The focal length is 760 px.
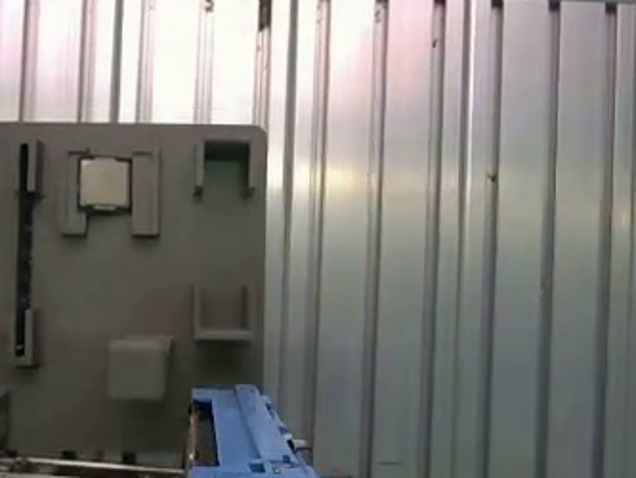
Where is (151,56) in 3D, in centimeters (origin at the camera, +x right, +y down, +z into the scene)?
(-11.4, -12.5, 51.3)

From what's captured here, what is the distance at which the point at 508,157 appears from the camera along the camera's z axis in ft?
1.804

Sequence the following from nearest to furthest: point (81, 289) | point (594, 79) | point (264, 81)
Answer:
point (81, 289) < point (264, 81) < point (594, 79)

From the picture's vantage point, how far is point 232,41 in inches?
20.57

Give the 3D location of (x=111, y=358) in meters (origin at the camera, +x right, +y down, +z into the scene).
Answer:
(-0.127, 0.074, 0.454)

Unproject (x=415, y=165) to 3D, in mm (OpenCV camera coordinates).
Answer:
(65, -50, 539)

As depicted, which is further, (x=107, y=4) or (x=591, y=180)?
(x=591, y=180)

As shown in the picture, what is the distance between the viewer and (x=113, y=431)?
0.481 m

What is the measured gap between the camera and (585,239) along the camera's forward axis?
21.84 inches

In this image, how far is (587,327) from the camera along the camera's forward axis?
551 millimetres

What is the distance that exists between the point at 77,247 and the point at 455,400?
27.6 centimetres

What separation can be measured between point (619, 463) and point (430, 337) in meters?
0.158

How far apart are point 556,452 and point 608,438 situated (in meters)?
0.037

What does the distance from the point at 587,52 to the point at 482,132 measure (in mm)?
94

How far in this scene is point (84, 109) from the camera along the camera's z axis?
1.648ft

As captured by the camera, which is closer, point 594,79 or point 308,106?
point 308,106

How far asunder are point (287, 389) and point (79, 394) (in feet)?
0.457

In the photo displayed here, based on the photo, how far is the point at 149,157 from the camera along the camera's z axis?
0.492 meters

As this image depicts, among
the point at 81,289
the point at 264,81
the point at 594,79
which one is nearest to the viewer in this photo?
the point at 81,289

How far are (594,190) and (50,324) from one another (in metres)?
0.383

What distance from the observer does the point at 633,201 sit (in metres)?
0.563

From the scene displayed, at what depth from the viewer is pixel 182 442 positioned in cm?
48.8

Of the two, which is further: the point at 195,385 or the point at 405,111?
the point at 405,111
